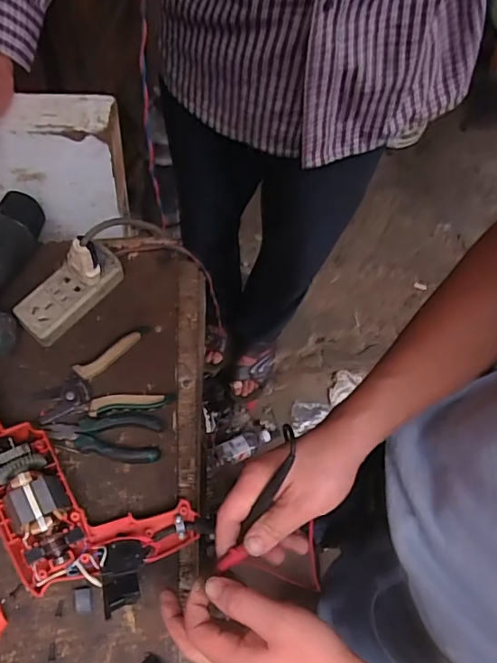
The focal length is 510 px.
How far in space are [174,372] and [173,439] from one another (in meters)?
0.08

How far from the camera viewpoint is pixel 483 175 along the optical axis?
1.89 metres

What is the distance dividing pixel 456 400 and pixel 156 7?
62.7 cm

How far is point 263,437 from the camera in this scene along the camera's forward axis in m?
1.39

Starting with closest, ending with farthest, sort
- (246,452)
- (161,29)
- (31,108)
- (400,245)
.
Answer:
1. (31,108)
2. (161,29)
3. (246,452)
4. (400,245)

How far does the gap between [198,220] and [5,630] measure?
4.197ft

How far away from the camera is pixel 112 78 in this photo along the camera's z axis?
138.5 cm

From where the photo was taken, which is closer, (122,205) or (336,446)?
(336,446)

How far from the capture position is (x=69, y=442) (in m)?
0.52

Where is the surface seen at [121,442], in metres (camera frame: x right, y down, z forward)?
(-0.142, 0.126, 0.541)

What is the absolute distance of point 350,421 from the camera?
0.40 metres

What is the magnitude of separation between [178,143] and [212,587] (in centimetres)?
121.9

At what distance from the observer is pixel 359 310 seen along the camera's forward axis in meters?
1.64

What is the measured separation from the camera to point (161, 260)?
659mm

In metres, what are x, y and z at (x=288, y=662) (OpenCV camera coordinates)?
(0.028, 0.224, 0.315)

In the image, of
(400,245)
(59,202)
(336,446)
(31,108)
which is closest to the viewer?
(336,446)

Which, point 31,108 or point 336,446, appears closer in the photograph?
point 336,446

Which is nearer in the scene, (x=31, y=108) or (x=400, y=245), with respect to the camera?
(x=31, y=108)

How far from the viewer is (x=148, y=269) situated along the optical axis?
649 mm

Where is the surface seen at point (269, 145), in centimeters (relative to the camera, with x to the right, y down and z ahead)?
(1.6, -23.5, 79.9)

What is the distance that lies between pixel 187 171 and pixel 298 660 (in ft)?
4.27

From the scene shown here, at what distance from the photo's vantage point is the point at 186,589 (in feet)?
1.56

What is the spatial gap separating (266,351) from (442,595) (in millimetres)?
1066
